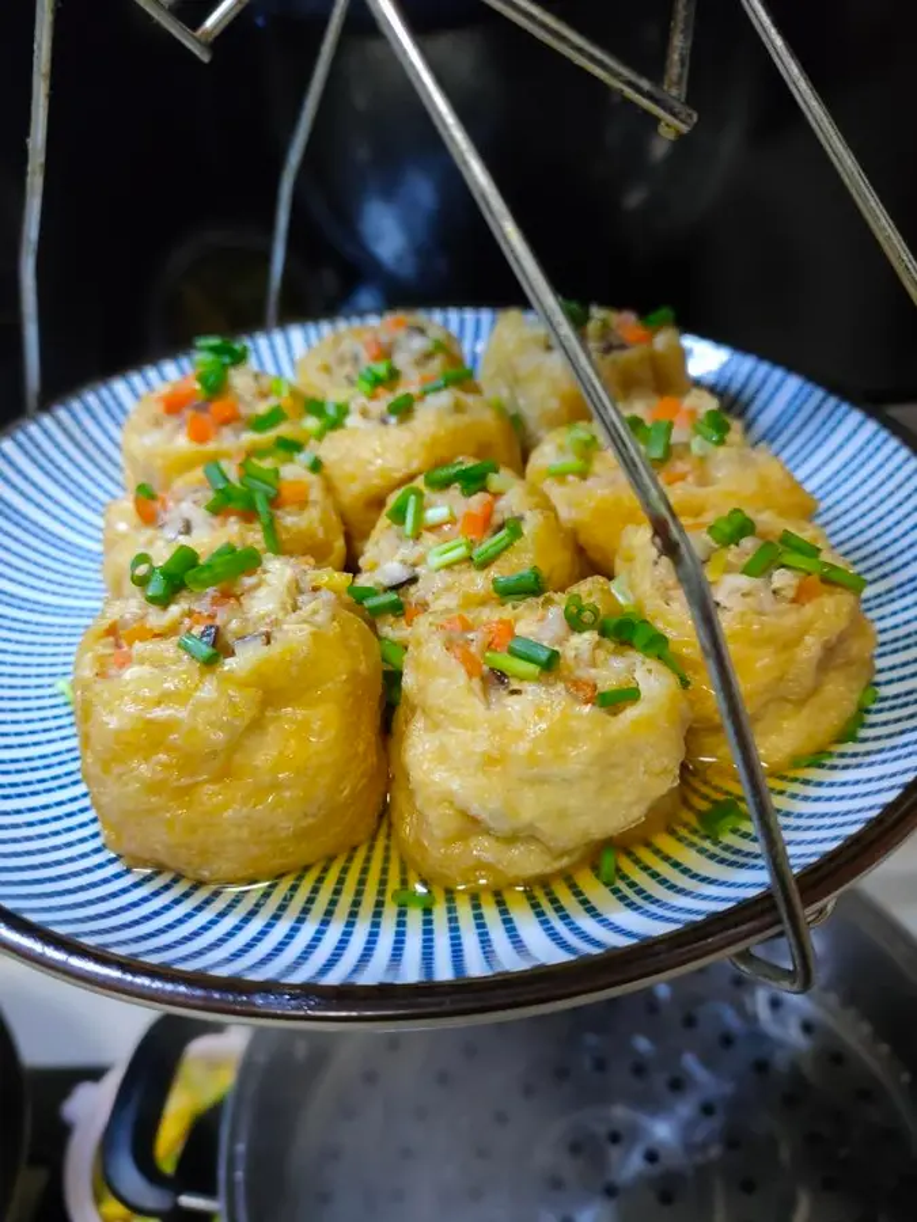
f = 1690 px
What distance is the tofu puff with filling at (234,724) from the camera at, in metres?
0.262 metres

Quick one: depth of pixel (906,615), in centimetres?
30.1 centimetres

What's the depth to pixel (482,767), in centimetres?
25.6 centimetres

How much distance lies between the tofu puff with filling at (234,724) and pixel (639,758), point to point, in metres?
0.063 metres

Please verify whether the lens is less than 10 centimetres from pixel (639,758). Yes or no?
no

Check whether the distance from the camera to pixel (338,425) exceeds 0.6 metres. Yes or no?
no

